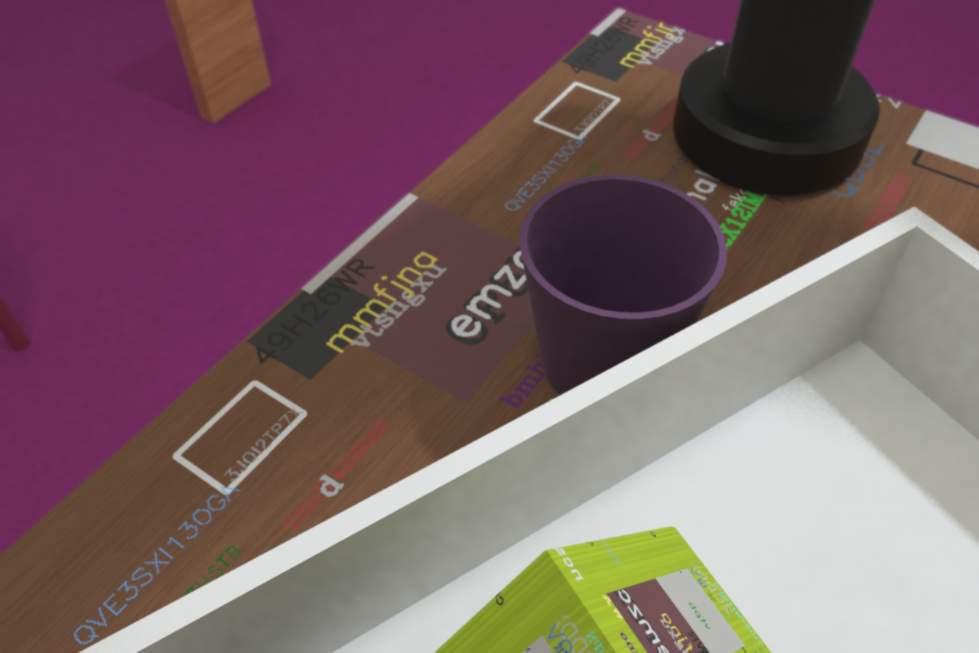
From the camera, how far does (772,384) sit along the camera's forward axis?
1.240ft

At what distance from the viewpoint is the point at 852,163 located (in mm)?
467

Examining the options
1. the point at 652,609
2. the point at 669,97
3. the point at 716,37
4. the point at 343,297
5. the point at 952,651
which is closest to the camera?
the point at 652,609

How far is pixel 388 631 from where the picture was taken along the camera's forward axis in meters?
0.314

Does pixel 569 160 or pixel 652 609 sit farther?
pixel 569 160

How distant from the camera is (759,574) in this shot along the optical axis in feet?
1.076

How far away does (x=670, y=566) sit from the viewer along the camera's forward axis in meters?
0.222

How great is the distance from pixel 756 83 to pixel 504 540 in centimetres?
27.7

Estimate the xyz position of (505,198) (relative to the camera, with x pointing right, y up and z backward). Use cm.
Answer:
(0.9, 7.0, -47.3)

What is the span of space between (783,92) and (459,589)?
30.0cm

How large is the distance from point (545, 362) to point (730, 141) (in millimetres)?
172

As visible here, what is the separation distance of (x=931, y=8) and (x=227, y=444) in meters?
2.249

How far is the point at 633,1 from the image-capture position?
2.124m

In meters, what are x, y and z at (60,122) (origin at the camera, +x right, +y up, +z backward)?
(-0.902, 0.429, -1.816)

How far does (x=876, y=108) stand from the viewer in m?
0.469

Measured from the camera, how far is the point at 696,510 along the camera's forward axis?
34.6cm

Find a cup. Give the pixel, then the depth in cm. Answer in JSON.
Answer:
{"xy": [616, 270], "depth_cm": 39.4}

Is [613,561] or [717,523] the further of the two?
[717,523]
